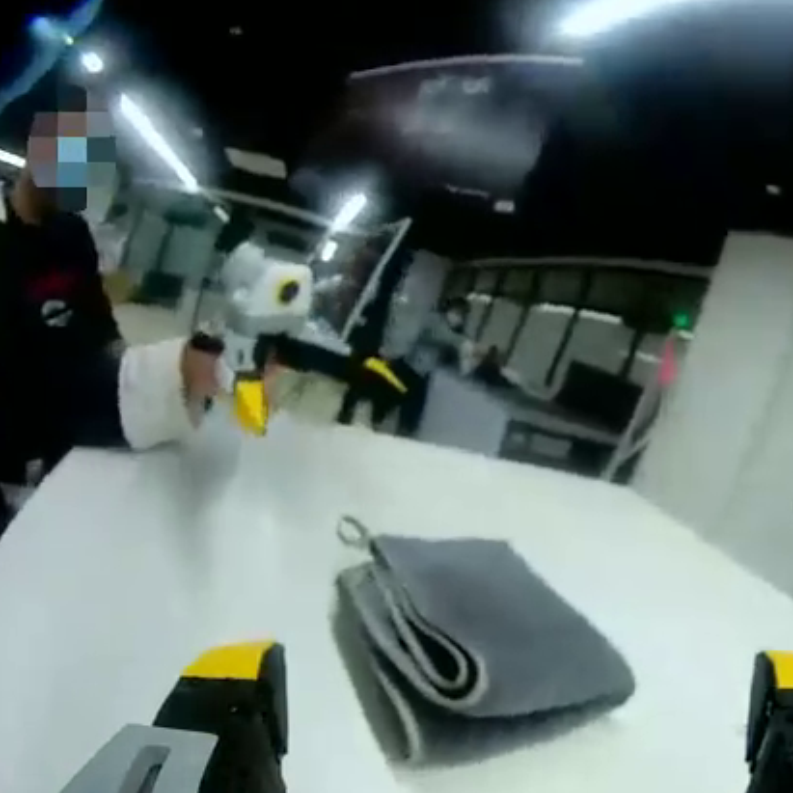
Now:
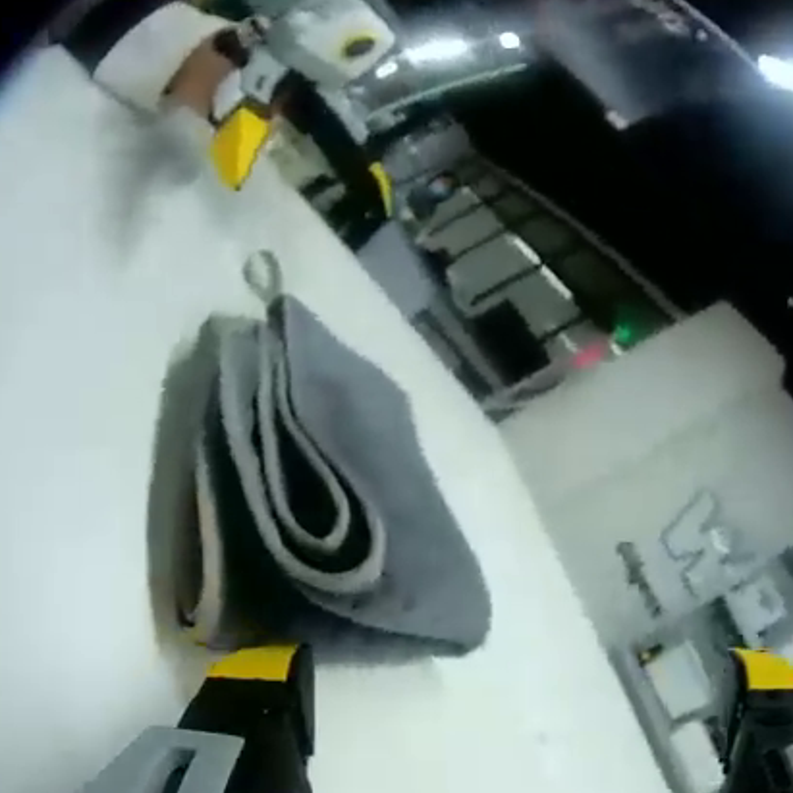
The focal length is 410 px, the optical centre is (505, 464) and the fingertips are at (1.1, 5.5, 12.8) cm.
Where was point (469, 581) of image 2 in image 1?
[594, 647]
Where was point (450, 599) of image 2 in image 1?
[574, 669]
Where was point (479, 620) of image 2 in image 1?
[615, 671]
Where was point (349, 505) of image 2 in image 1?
[463, 655]
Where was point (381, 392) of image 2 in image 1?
[482, 551]
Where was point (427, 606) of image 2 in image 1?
[554, 685]
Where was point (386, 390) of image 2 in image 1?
[486, 547]
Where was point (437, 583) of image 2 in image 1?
[561, 663]
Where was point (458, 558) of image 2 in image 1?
[578, 635]
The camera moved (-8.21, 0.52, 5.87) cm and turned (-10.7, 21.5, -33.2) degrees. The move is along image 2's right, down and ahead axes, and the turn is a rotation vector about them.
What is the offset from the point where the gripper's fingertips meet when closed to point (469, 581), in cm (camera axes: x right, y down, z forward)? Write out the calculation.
Same point in image 1: (594, 647)
Lens distortion: noticeable, but triangulation still works here
Corrected for the turn = (594, 647) rotated by (10.7, -21.5, 33.2) degrees = (355, 543)
Disparity in x = 355 − 469 = -114 px
Pixels from centre = 355 − 505 = -150 px
Depth = (focal length × move right − pixels from centre × move ahead) / disparity = (410 × (-8.21) − (-150) × 5.87) / (-114) = (-3366.1 − (-880.5)) / (-114) = -2485.6 / (-114) = 21.8 cm
Right of the camera ≈ -1.9 cm
Down from the camera ≈ 6.4 cm
From the fingertips = (right, down, depth) − fingertips = (-1.9, 6.4, 21.8) − (1.1, 5.5, 12.8) = (-3.0, 0.9, 9.0) cm
Between the fingers? no
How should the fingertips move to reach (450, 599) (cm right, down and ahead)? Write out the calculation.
Same point in image 1: (574, 669)
Lens distortion: noticeable, but triangulation still works here
Corrected for the turn = (574, 669) rotated by (10.7, -21.5, 33.2) degrees = (326, 553)
Disparity in x = 326 − 450 = -124 px
Pixels from centre = 326 − 505 = -179 px
Depth = (focal length × move right − pixels from centre × move ahead) / disparity = (410 × (-8.21) − (-179) × 5.87) / (-124) = (-3366.1 − (-1050.73)) / (-124) = -2315.37 / (-124) = 18.7 cm
Right of the camera ≈ -2.6 cm
Down from the camera ≈ 6.4 cm
From the fingertips = (right, down, depth) − fingertips = (-2.6, 6.4, 18.7) − (1.1, 5.5, 12.8) = (-3.7, 0.9, 5.9) cm
Between the fingers? no
